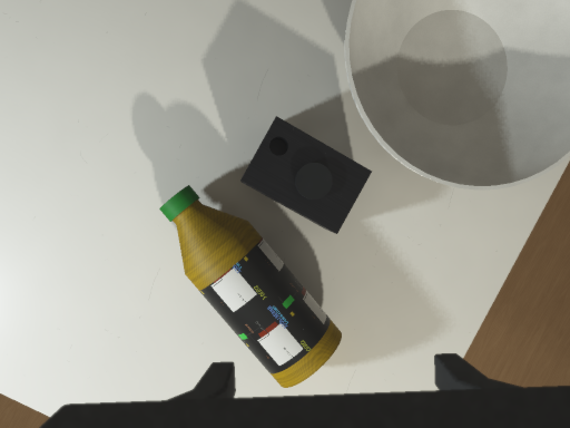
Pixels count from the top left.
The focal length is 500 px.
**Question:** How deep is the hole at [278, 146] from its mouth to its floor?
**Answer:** 1.9 cm.

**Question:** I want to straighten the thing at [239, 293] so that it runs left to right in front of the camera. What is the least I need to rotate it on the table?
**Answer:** 50 deg.

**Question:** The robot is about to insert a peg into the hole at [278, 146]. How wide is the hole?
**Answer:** 1.4 cm.

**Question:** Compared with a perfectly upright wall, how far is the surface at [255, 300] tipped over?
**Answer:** 90 deg.

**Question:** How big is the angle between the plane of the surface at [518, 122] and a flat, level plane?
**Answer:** 35 deg.

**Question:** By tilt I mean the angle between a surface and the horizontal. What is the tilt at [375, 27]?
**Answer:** 38 deg.

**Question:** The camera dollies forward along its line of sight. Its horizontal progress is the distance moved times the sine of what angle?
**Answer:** 5 deg.

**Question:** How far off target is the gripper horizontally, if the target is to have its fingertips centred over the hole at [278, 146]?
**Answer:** 8.8 cm.

